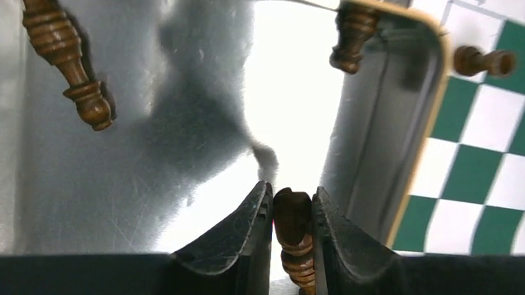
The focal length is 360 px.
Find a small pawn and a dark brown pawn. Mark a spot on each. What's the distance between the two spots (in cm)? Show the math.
Small pawn: at (292, 201), depth ≈ 14.6 cm
Dark brown pawn: at (55, 40), depth ≈ 13.6 cm
Offset in the image plane ≈ 11.0 cm
Depth offset = 14.6 - 13.6 = 1.0 cm
Distance = √(offset in the image plane² + depth offset²) = √(11.0² + 1.0²) = 11.0 cm
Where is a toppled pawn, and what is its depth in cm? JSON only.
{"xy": [473, 62], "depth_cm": 18.9}
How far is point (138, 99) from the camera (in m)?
0.17
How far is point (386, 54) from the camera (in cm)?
18.6
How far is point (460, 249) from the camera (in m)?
0.24
